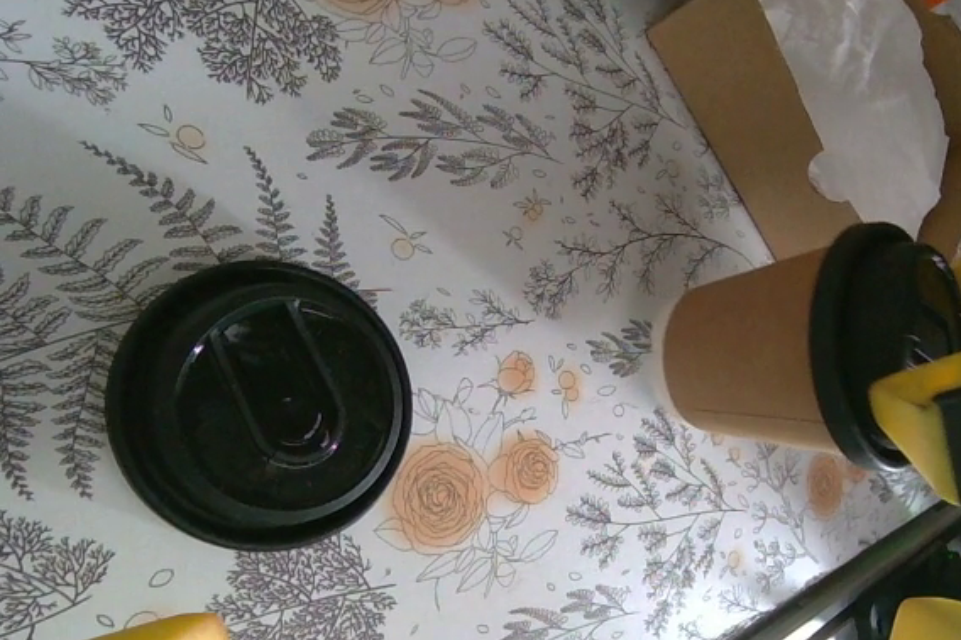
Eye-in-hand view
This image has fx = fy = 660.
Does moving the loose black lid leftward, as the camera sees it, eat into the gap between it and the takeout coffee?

no

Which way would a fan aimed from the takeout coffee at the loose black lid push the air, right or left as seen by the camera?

left

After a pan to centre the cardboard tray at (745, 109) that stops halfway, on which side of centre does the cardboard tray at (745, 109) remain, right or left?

right

